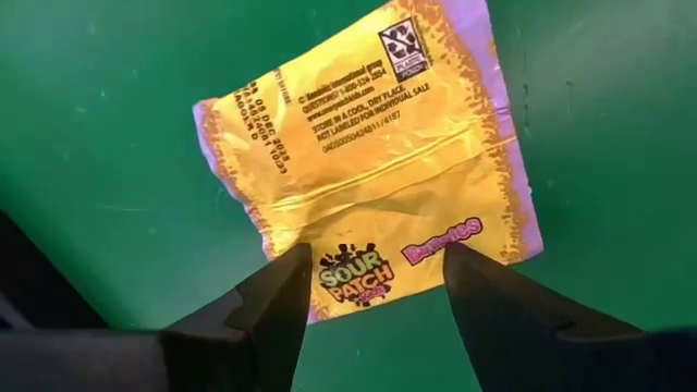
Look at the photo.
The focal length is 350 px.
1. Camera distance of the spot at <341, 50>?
Approximately 8.5 cm.
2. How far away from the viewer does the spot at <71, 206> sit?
Approximately 11.7 cm.
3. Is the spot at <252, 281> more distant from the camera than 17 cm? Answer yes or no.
No.
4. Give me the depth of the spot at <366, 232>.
Approximately 10.2 cm.
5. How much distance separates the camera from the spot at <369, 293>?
Approximately 10.9 cm.
